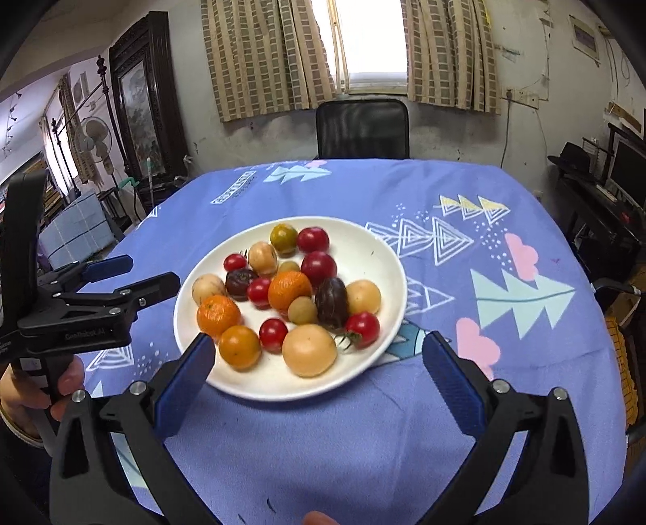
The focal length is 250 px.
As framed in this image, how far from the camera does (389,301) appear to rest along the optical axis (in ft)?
0.782

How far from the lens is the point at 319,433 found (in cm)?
16.6

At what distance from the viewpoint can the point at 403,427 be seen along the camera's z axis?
158mm

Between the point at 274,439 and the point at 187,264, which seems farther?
the point at 187,264

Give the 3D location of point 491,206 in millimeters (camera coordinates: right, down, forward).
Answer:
(302, -102, 352)

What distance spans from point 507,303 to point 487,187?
0.288m

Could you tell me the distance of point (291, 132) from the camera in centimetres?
127.0

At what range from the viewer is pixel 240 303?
0.921ft

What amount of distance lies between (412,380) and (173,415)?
18.9 cm

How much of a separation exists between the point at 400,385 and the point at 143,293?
20.9cm

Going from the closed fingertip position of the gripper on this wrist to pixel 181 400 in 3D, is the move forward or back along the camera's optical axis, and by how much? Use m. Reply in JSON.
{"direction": "back", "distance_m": 0.059}

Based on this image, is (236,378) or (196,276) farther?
(196,276)

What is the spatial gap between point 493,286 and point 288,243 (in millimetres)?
265

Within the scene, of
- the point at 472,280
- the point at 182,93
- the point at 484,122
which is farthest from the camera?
the point at 182,93

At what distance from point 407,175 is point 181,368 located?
1.708 feet

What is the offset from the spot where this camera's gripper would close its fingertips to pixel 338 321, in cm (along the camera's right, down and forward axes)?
(1.5, 1.4, 8.7)

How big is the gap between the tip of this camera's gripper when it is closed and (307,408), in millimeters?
102

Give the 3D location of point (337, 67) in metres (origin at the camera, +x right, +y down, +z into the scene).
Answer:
(0.086, -0.988, 0.960)

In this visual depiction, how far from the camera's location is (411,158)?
1.218 metres

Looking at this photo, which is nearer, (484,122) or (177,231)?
(177,231)

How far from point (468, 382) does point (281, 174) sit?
580 mm

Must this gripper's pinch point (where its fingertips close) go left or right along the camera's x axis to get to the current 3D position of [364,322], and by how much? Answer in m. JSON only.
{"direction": "right", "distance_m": 0.036}

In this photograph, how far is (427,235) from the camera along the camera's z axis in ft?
1.088

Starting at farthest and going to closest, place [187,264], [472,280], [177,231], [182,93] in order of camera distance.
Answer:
[182,93], [177,231], [187,264], [472,280]

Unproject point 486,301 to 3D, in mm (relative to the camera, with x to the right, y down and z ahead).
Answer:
(188, 43, 233)

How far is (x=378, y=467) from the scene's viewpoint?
0.450 feet

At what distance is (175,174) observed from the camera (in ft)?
4.448
